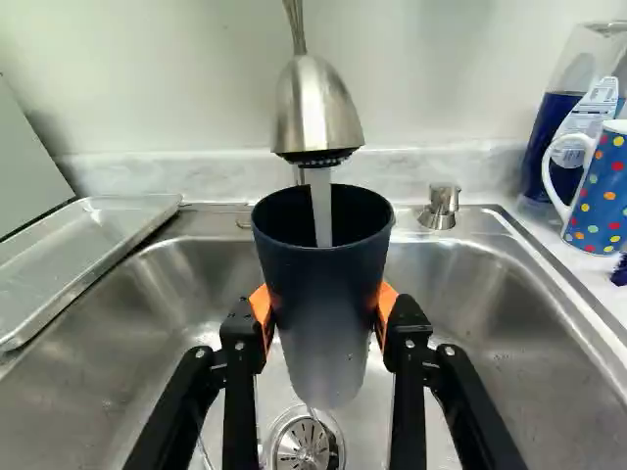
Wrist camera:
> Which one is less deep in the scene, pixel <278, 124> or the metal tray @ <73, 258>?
pixel <278, 124>
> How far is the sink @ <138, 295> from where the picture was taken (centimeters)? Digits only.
35.4
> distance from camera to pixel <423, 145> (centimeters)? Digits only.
39.2
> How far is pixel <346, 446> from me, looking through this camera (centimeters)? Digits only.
32.2
